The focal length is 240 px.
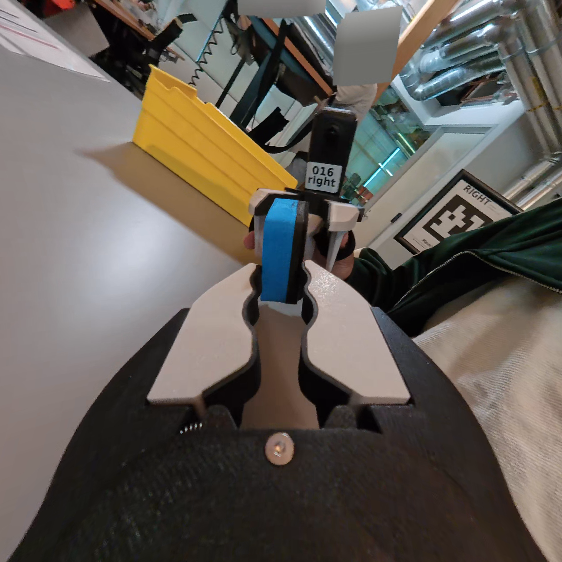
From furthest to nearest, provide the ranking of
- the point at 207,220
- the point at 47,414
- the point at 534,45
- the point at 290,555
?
the point at 534,45, the point at 207,220, the point at 47,414, the point at 290,555

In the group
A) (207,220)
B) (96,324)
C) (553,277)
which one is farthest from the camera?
(207,220)

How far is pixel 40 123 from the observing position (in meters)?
0.25

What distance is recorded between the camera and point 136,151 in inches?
14.17

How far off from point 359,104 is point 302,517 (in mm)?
2171

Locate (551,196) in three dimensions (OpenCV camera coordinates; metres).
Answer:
(2.580, -0.813, 2.295)

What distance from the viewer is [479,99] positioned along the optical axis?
2855 mm

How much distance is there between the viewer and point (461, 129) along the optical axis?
305.9 cm

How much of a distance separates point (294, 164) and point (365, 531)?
225.3 cm

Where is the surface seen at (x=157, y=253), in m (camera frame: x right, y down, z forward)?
(-0.116, -0.027, 0.231)

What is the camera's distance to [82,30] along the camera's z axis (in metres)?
2.17

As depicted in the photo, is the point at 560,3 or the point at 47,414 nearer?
the point at 47,414

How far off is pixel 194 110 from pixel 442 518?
0.43m

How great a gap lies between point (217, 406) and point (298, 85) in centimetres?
227.5

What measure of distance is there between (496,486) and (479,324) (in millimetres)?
275

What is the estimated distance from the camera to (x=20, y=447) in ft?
0.32

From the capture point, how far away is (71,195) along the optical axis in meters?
0.21

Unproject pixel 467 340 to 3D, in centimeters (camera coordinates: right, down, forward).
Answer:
(20.3, 6.4, 26.3)

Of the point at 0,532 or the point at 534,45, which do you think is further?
the point at 534,45

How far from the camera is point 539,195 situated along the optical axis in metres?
2.28

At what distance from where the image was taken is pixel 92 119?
33.5 cm

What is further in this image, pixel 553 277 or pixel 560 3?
pixel 560 3

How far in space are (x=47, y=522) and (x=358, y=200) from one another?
528.6 cm
